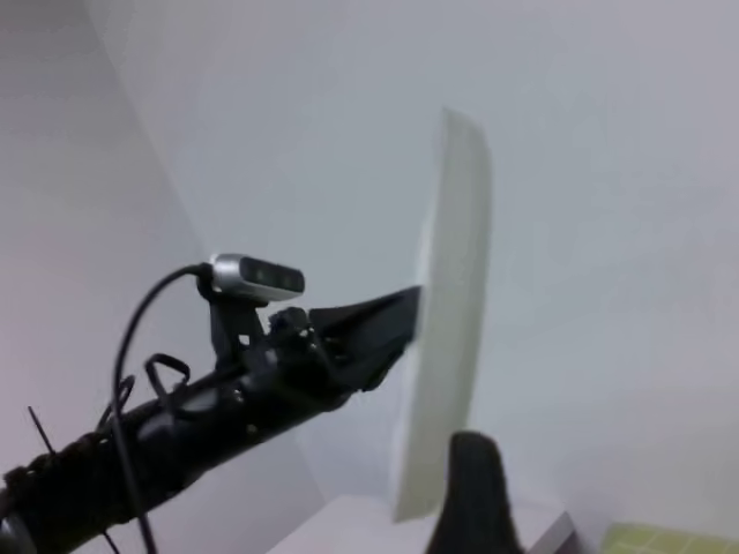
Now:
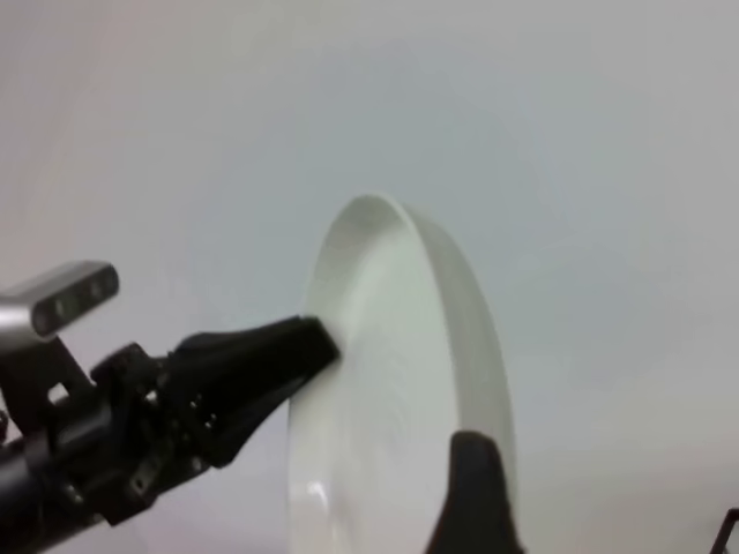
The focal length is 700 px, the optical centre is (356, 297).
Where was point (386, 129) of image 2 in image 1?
[579, 64]
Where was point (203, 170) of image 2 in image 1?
[381, 109]
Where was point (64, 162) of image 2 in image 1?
[248, 101]
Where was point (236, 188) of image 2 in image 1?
[412, 128]
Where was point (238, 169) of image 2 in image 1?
[416, 107]
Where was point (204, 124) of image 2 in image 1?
[385, 62]
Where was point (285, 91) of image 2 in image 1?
[472, 26]
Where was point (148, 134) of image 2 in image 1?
[329, 73]
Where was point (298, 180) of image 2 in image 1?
[478, 119]
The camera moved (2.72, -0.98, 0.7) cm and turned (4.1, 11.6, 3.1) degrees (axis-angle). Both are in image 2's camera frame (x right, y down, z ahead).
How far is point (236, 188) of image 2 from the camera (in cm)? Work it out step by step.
Match in image 1: (412, 128)
Lens distortion: small
Corrected for the turn = (412, 128) rotated by (-4.1, -11.6, -3.1) degrees = (262, 181)
Parallax in x = 262 - 236 = 26 px
Pixels from centre = 262 - 356 = -94 px
Depth = (focal length × move right - pixels from centre × move ahead) / parallax = (700 × 2.72 - (-94) × 0.7) / 26 = (1904 - (-65.8)) / 26 = 1969.8 / 26 = 75.8 cm
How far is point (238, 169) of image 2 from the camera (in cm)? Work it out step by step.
Match in image 1: (416, 107)
Lens distortion: small
Corrected for the turn = (416, 107) rotated by (-4.1, -11.6, -3.1) degrees = (265, 160)
Parallax in x = 265 - 238 = 27 px
Pixels from centre = 265 - 356 = -91 px
Depth = (focal length × move right - pixels from centre × move ahead) / parallax = (700 × 2.72 - (-91) × 0.7) / 27 = (1904 - (-63.7)) / 27 = 1967.7 / 27 = 72.9 cm
